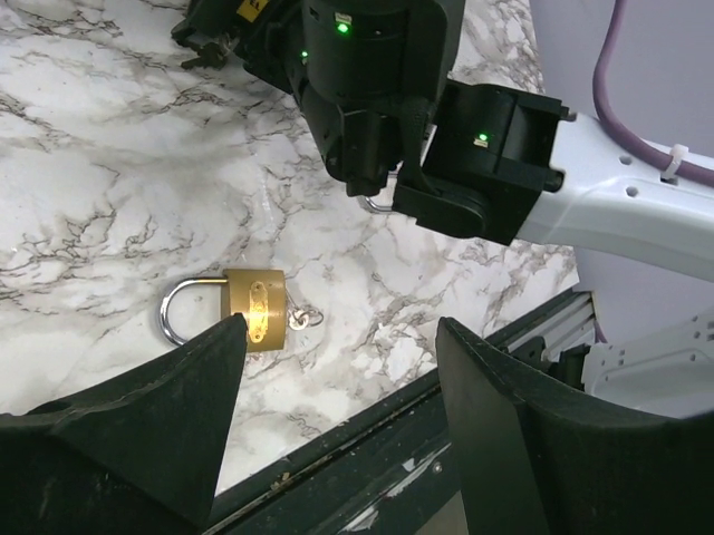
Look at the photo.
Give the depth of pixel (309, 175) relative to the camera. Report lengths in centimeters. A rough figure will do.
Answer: 41 centimeters
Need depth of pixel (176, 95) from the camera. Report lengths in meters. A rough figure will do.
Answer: 0.33 meters
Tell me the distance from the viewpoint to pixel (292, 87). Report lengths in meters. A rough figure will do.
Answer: 0.27 meters
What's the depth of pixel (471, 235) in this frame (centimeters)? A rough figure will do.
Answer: 25 centimeters
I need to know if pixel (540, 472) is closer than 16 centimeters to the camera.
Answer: Yep
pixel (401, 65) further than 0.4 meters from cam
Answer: Nope
